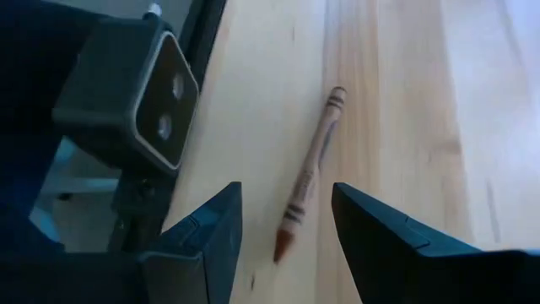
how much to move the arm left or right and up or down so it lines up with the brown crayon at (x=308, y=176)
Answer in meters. 0.008 m to the right / 0.002 m up
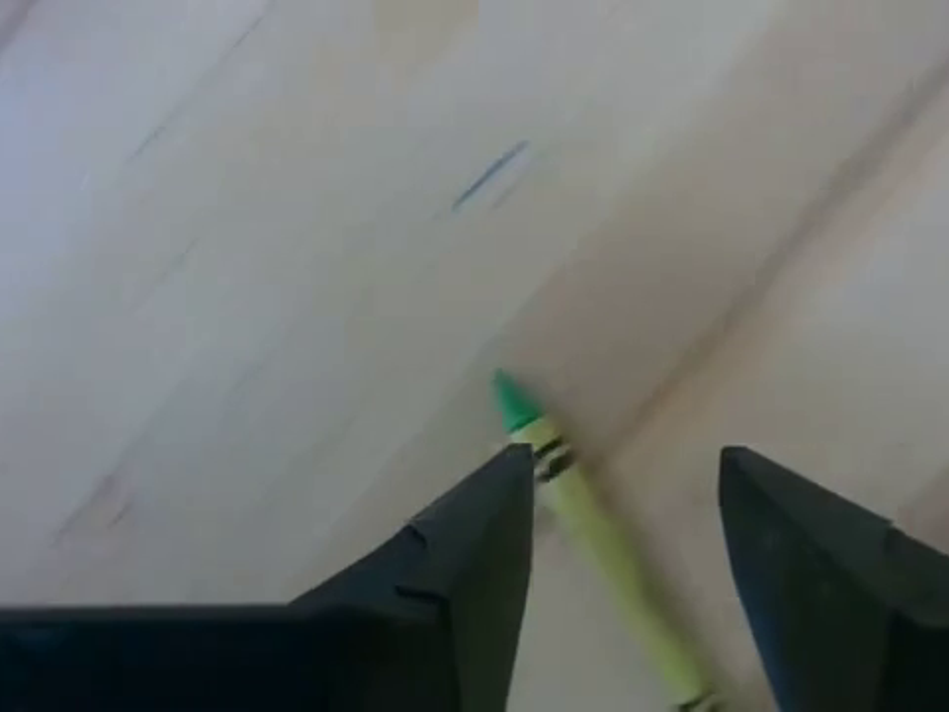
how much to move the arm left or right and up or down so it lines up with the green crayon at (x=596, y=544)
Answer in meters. 0.005 m to the left / 0.028 m down
